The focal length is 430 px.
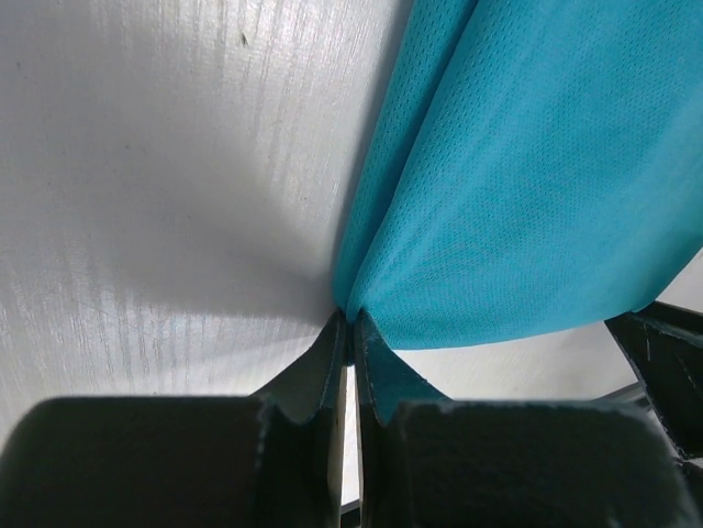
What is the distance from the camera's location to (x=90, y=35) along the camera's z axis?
7.4 centimetres

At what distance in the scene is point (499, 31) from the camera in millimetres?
102

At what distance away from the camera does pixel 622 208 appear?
178 mm

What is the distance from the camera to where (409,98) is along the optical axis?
107 mm

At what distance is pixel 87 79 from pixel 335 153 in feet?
0.177

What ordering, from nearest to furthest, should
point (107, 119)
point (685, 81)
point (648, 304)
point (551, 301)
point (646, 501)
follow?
point (646, 501), point (107, 119), point (685, 81), point (551, 301), point (648, 304)

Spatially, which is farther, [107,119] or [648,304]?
[648,304]

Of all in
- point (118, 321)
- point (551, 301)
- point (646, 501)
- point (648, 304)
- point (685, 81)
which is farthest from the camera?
point (648, 304)

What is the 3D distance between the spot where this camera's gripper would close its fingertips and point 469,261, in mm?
48

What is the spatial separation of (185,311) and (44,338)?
1.28 inches

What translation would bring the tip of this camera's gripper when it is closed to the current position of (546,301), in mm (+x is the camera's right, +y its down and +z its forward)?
(90, -4, 47)

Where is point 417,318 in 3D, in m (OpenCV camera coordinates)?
(0.024, 0.017, 0.161)

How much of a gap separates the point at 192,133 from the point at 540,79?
94 millimetres

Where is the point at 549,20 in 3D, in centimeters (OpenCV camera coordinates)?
(4.9, -6.3, 10.7)

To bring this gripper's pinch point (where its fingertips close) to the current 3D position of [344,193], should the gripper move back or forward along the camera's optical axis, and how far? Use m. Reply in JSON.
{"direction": "back", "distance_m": 0.031}

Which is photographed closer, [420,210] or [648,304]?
[420,210]

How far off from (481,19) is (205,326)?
0.349 ft

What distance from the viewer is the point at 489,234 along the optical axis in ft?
0.496

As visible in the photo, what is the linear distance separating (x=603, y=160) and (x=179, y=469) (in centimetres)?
16.9

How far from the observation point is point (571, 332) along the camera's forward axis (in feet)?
0.806

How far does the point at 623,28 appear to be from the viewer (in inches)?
4.78

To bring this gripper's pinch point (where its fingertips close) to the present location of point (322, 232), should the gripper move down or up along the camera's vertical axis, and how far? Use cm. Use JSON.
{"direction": "up", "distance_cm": 2.9}

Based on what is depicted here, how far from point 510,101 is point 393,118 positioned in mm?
35

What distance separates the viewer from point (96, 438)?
0.108 ft

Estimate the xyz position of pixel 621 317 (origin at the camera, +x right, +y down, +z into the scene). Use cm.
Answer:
(15.5, 2.5, 24.9)

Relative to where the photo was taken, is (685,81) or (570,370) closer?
(685,81)

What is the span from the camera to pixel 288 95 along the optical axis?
0.095 m
